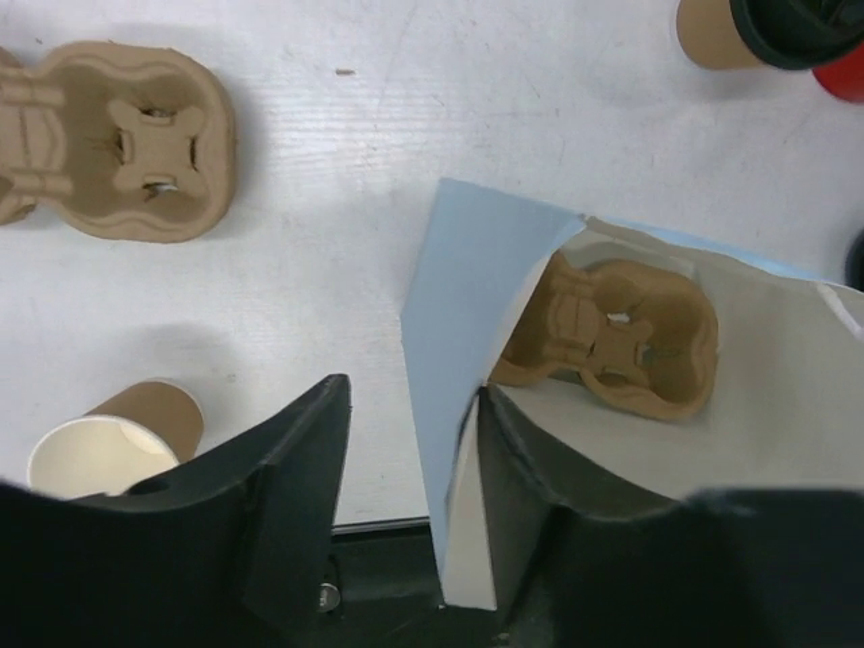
Q: Which side of the brown pulp cup carrier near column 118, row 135, left or right as the camera sees it, would you poke so that it slides farther from the red cup?
A: right
Q: Slicing the image top to bottom at a point between the black lid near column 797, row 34 and the brown pulp cup carrier, would the brown pulp cup carrier be in the left or right half?
A: left
Q: If you counted objects on each side of the photo's vertical midline, which side's count, left or right, would include the black lid?
A: right
Q: If the camera turned toward the red cup and badly overshot, from which edge of the view would the red cup leave, right or left?
A: left
